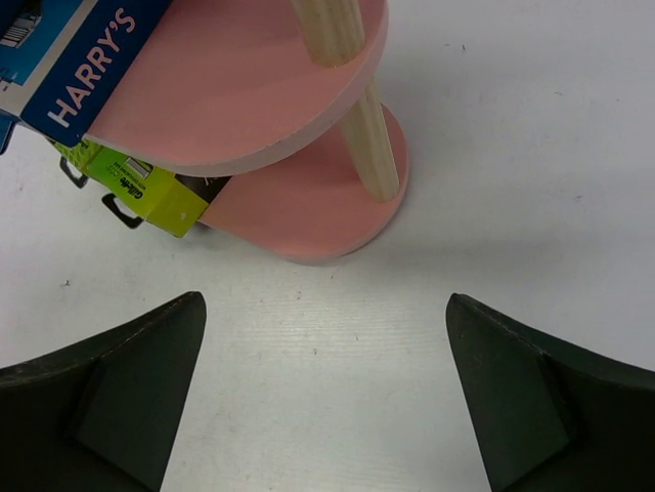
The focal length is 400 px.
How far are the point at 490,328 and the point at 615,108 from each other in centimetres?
34.5

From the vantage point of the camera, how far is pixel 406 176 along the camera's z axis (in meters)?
0.356

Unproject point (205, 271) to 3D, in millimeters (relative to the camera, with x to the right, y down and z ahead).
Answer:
(-121, 27, 405)

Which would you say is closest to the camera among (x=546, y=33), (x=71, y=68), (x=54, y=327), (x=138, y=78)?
(x=71, y=68)

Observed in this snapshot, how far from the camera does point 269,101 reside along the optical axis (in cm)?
20.0

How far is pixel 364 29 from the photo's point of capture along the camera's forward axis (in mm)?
198

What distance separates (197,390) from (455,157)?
1.052 ft

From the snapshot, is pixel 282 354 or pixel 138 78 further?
pixel 282 354

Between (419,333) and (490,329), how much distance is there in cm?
23.4

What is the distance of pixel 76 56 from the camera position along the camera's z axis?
212 mm

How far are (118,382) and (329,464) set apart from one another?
278 millimetres

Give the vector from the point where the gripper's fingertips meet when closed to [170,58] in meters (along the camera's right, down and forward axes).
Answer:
(-0.086, -0.125, 0.080)

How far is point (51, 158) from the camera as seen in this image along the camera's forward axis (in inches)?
20.29

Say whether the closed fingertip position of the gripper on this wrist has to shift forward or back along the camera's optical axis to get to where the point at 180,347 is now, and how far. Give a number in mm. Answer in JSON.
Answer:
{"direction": "back", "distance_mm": 24}

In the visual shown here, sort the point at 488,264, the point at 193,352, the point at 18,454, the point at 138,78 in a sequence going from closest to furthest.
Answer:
the point at 18,454 → the point at 193,352 → the point at 138,78 → the point at 488,264

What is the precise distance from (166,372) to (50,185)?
0.501 meters

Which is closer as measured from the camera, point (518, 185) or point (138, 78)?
point (138, 78)

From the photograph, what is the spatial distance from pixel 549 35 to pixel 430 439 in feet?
1.251

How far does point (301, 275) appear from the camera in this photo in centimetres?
37.7

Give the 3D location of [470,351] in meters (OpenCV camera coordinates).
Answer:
(0.045, 0.033, 0.123)

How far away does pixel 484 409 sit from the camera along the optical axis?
0.114 m

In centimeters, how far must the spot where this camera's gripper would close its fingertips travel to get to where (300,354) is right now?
22.0

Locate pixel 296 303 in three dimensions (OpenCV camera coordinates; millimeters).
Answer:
(-27, 54, 369)

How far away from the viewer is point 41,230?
18.99 inches

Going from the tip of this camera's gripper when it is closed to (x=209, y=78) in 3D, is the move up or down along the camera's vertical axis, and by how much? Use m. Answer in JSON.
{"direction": "up", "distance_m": 0.108}

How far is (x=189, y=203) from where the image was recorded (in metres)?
0.368
